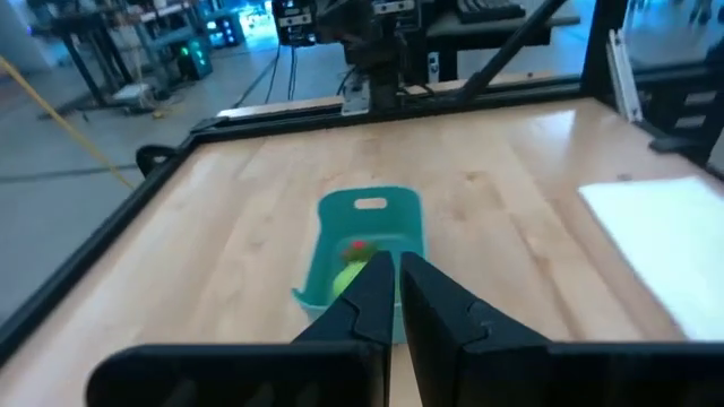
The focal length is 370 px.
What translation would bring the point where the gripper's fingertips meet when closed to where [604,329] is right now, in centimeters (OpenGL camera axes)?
(17.2, -7.4, -16.6)

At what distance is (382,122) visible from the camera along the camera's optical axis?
653 millimetres

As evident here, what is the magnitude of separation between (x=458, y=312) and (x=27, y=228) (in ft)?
9.537

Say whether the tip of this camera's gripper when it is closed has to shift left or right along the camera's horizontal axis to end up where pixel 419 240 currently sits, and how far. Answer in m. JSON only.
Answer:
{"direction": "right", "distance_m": 0.044}

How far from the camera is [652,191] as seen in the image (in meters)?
0.388

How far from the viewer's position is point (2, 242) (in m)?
2.060

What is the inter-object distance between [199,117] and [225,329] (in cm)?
336.0

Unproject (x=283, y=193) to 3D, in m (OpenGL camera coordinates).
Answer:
(-0.112, 0.018, -0.505)

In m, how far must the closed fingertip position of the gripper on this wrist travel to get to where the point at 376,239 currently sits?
0.283

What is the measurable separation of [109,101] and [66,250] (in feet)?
8.100

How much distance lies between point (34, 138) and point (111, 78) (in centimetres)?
91.8

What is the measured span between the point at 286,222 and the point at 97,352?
0.221m

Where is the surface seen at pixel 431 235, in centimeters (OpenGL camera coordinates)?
(7.1, -3.1, -39.3)

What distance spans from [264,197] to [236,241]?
0.091 meters

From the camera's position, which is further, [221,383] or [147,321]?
[147,321]

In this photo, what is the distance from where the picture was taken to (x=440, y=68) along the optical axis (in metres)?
0.980

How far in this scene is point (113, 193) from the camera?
93.45 inches

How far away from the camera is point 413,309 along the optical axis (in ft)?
0.288

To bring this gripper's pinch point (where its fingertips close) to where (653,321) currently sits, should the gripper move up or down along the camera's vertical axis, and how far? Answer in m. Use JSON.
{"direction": "down", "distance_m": 0.068}

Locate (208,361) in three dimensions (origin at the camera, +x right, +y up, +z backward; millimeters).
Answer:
(-15, -15, -35)

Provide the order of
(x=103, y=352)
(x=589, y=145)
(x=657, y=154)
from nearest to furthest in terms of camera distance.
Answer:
(x=103, y=352) → (x=657, y=154) → (x=589, y=145)

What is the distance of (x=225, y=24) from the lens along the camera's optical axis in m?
4.892

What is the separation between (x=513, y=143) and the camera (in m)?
0.528

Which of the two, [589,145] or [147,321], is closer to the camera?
[147,321]

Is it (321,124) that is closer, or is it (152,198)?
(152,198)

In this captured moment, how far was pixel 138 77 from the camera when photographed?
390.9 centimetres

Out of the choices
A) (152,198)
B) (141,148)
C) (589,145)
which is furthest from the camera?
(141,148)
